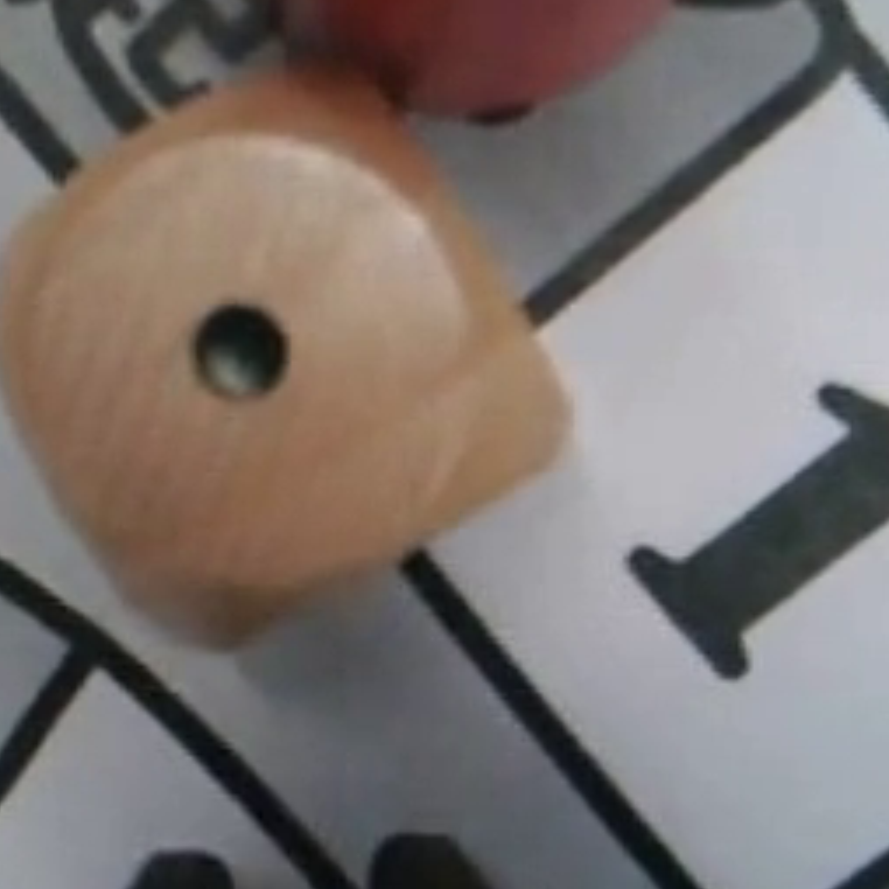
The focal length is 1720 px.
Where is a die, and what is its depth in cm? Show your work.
Pixel: (271, 362)
Edge pixels: (135, 139), (383, 565)
Size in pixels = √((383 - 135)² + (565 - 139)²) = 493 px
Actual size ≈ 2.8 cm
Distance = focal length × actual size / size in pixels = 1720 × 2.8 / 493 = 9.8 cm
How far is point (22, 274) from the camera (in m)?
0.101
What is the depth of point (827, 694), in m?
0.125
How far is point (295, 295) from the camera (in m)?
0.097
